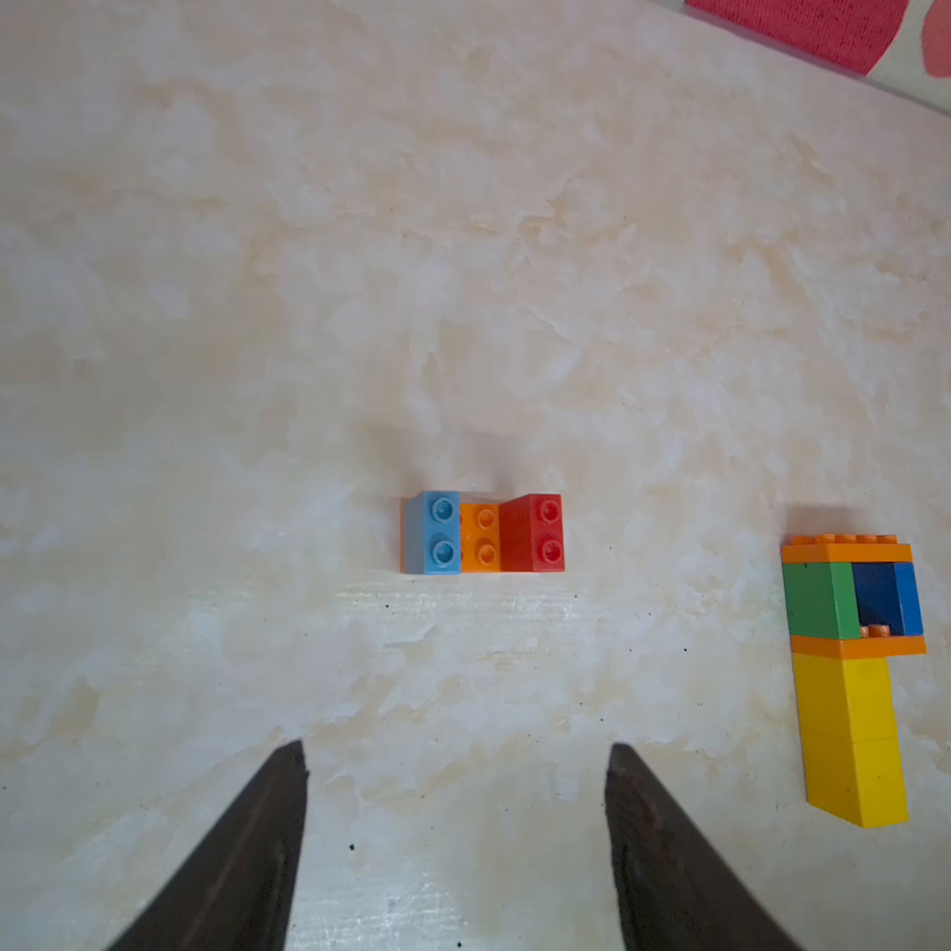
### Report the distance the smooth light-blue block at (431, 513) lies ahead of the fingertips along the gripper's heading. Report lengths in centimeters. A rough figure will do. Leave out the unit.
12

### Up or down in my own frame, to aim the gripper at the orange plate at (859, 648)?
down

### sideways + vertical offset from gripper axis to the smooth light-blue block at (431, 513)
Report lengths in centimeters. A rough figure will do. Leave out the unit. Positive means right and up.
(-1, -3)

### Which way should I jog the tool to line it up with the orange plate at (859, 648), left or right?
right

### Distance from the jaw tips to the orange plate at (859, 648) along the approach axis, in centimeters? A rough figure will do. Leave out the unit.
15

